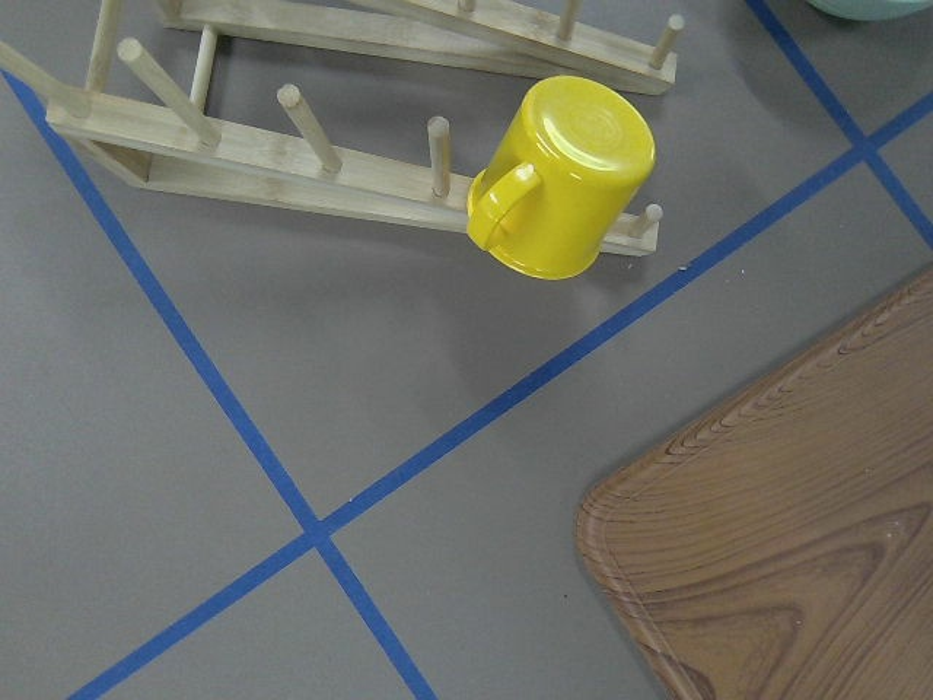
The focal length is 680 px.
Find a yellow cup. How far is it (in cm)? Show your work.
Location: (575, 153)
Edges: (508, 264), (613, 92)
Size in pixels = √((613 − 508)² + (264 − 92)²) = 202 px
Real size ≈ 9.3 cm
Distance from the camera = focal length × real size ÷ size in pixels = 680 × 9.3 ÷ 202 = 31.3 cm
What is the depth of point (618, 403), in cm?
39.6
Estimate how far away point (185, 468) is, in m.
0.39
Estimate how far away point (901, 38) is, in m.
0.42
